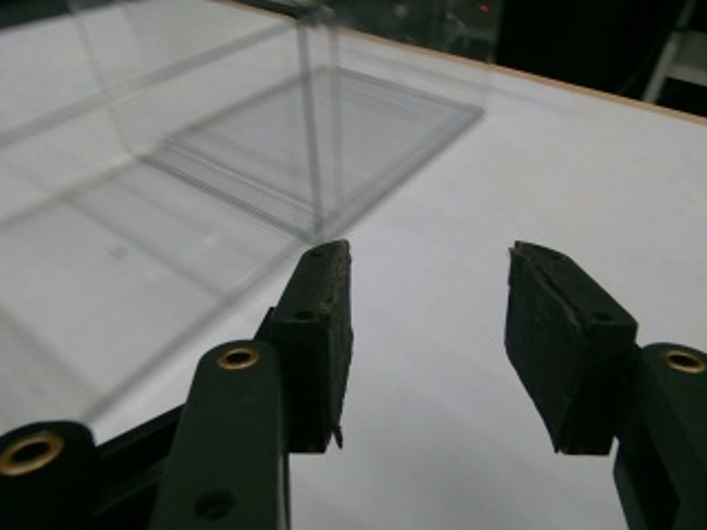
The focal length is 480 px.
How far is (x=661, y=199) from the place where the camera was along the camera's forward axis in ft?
0.890

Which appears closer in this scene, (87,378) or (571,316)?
(571,316)

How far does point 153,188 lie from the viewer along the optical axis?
286 millimetres

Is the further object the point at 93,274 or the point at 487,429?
the point at 93,274

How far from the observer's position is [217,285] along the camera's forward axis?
0.227 metres

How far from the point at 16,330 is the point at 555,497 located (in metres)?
0.220

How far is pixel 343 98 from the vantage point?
0.215 meters

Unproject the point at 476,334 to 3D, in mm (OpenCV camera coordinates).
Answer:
(53, 30, 203)

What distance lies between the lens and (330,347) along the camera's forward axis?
0.077 m

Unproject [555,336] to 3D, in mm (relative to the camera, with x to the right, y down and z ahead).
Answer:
(34, 12, 79)

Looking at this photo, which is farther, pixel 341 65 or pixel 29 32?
pixel 29 32

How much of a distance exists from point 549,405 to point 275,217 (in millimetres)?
204

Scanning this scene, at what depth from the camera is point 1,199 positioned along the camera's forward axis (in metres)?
0.281

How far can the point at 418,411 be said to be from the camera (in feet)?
0.582

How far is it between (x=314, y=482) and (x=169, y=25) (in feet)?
0.688

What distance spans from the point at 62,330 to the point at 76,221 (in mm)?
78

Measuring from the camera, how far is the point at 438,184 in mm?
286

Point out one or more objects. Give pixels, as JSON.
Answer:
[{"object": "clear box", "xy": [199, 166]}]
